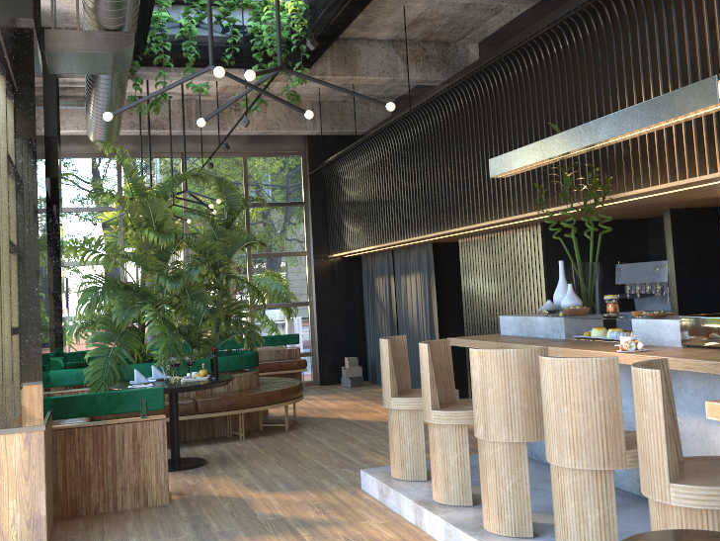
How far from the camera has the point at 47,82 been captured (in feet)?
30.4

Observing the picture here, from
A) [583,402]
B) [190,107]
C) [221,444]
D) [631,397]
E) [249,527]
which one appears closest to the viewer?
[583,402]

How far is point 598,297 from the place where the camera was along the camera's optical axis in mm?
6325

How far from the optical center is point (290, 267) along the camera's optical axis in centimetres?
1428

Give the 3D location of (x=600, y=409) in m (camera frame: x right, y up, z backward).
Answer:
(1.04, -0.60, -3.80)

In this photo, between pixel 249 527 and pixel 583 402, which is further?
pixel 249 527

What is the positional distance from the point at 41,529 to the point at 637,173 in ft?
14.8

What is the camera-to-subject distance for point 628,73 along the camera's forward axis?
6.15 meters

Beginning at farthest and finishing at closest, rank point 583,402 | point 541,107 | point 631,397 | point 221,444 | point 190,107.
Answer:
point 190,107 → point 221,444 → point 541,107 → point 631,397 → point 583,402

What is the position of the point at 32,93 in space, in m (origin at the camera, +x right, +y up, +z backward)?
(-2.03, 1.10, -5.44)

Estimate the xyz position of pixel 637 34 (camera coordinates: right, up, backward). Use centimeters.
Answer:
(197, 167, -607)

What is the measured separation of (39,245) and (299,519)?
241 cm

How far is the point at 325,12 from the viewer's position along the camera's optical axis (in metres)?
5.66

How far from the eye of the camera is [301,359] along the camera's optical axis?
1363cm

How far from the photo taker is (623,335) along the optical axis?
5.35 m

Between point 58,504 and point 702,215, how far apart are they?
579 centimetres

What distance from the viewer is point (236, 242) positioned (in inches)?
402

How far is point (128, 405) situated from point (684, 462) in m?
4.26

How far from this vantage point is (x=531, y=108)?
750cm

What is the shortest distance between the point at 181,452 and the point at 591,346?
16.0 feet

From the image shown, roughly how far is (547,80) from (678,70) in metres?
1.64

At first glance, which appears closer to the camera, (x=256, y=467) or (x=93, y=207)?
(x=256, y=467)

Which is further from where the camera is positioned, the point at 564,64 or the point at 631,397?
the point at 564,64
